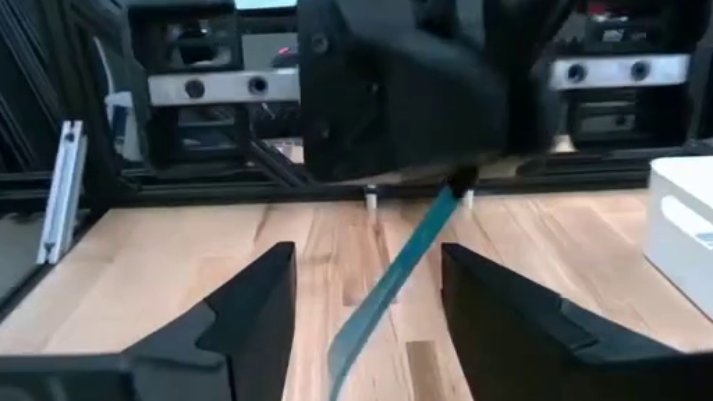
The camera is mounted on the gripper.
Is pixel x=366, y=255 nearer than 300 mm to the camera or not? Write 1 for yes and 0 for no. 0
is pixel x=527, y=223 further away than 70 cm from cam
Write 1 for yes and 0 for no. 0
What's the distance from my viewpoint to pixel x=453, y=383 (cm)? 29.5
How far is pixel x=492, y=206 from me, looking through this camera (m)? 0.503
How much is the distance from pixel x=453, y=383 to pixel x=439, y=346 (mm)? 33
